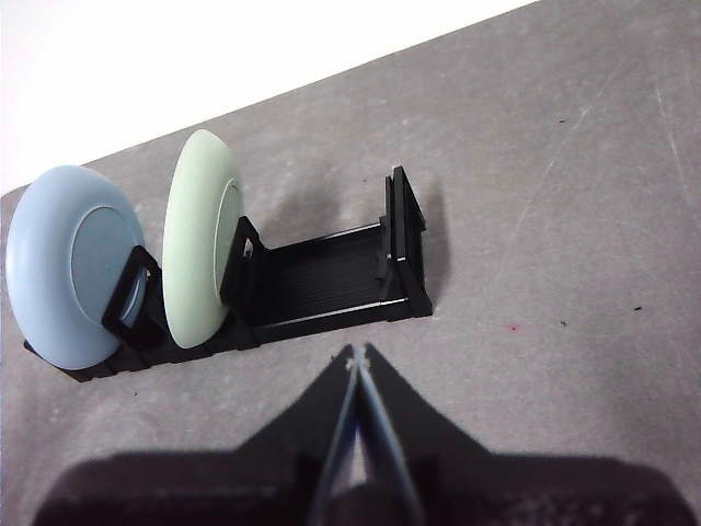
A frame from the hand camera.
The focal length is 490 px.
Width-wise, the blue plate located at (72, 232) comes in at 11.1 cm.
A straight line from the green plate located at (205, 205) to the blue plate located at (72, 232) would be 15.4 cm long.
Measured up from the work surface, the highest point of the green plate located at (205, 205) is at 18.4 cm.
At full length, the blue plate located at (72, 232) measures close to 18.1 cm.
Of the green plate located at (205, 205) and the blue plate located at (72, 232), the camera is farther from the blue plate.
